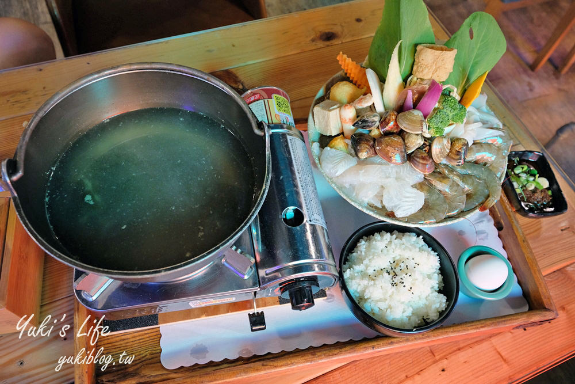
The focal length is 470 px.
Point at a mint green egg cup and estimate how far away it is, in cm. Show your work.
Position in the image: (470, 285)
Endpoints: (461, 254), (506, 296)
Size in the image = √((506 - 461)² + (296 - 254)²) = 62 px
Physical size ≈ 6.8 cm
Distance = focal length × physical size / size in the image = 470 × 6.8 / 62 = 51.5 cm
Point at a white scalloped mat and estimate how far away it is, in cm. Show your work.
Position in the image: (329, 307)
Endpoints: (163, 353), (499, 244)
Size in the image = √((499 - 163)² + (353 - 244)²) = 353 px
Physical size ≈ 37.7 cm
Distance = focal length × physical size / size in the image = 470 × 37.7 / 353 = 50.2 cm
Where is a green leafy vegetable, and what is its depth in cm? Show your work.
Position in the image: (475, 49)
Endpoints: (457, 89), (491, 16)
Size in the image = √((491 - 457)² + (89 - 16)²) = 81 px
Physical size ≈ 8.8 cm
Distance = focal length × physical size / size in the image = 470 × 8.8 / 81 = 51.1 cm
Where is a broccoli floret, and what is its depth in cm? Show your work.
Position in the image: (445, 114)
Endpoints: (429, 130), (458, 101)
Size in the image = √((458 - 429)² + (130 - 101)²) = 41 px
Physical size ≈ 4.3 cm
Distance = focal length × physical size / size in the image = 470 × 4.3 / 41 = 49.3 cm
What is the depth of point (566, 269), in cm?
58.2
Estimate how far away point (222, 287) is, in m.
0.440
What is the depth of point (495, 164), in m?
0.537
